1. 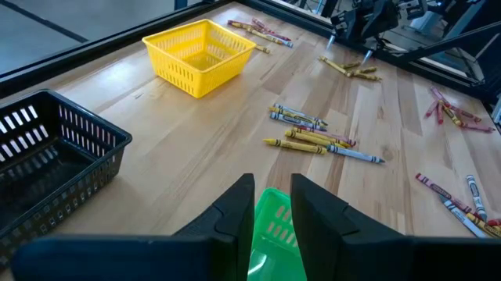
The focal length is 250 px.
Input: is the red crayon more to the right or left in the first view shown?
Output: right
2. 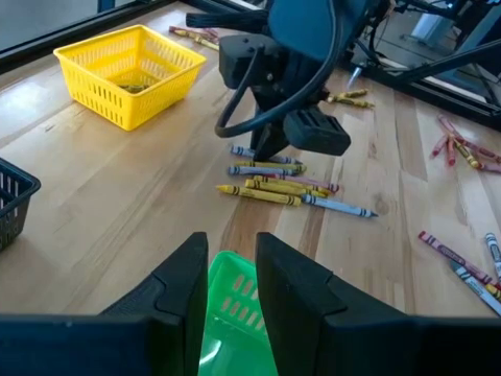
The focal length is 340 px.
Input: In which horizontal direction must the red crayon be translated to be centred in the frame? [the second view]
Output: left
